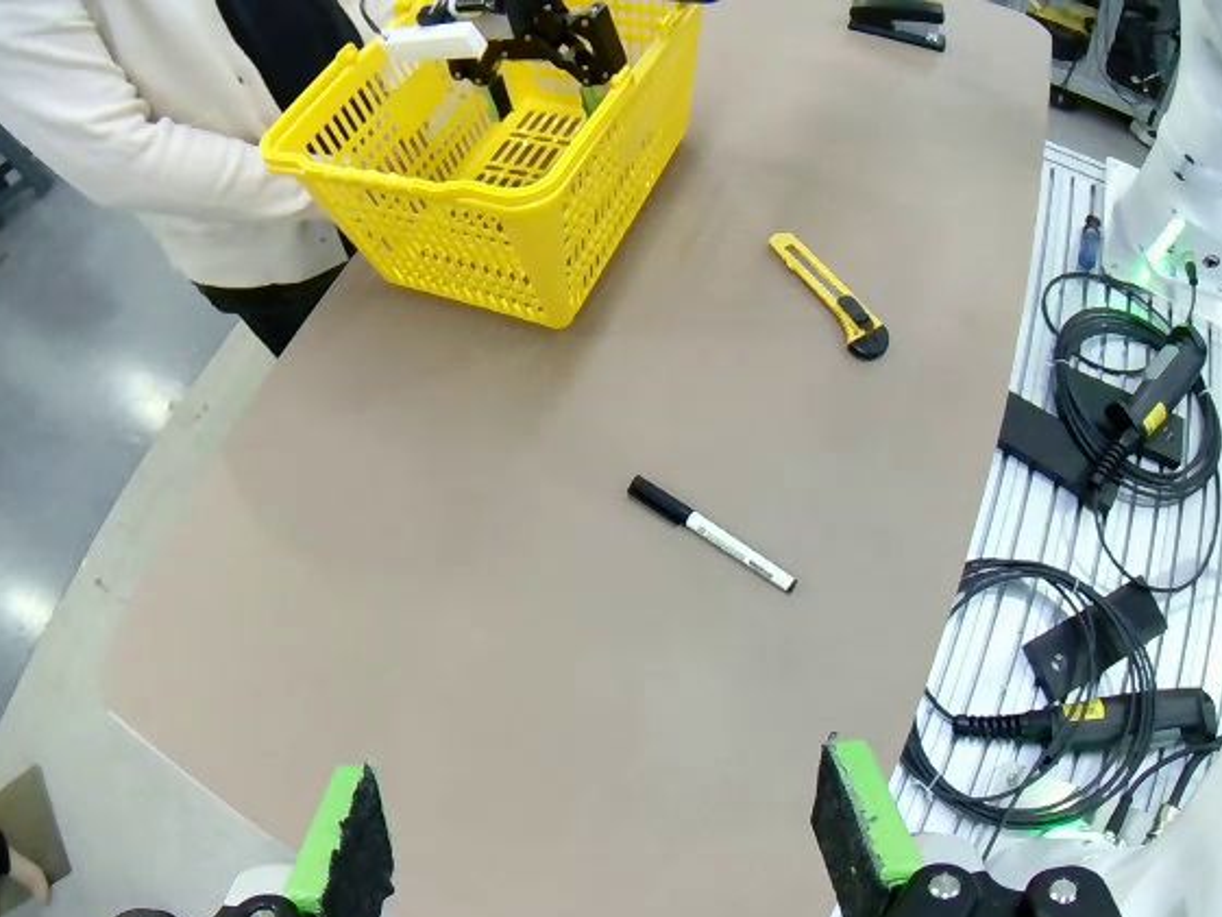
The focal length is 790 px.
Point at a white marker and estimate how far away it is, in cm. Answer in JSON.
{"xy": [678, 512], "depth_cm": 54.9}
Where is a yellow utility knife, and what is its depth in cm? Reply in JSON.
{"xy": [868, 338], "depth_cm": 57.9}
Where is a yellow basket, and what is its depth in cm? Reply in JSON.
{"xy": [504, 216], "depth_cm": 46.7}
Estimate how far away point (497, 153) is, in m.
0.73
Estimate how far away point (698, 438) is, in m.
0.58
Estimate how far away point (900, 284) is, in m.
0.61
